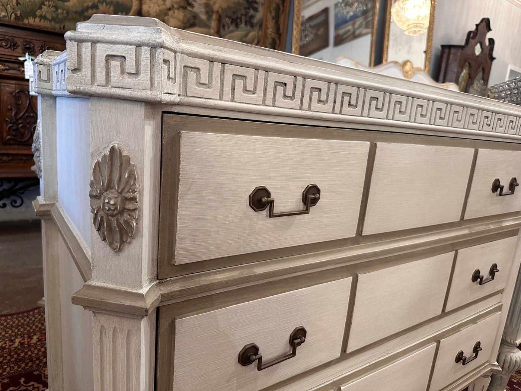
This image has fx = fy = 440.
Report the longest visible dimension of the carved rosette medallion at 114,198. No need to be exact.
5 inches
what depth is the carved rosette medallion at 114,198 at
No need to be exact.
21 inches
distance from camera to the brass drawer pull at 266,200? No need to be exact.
25 inches
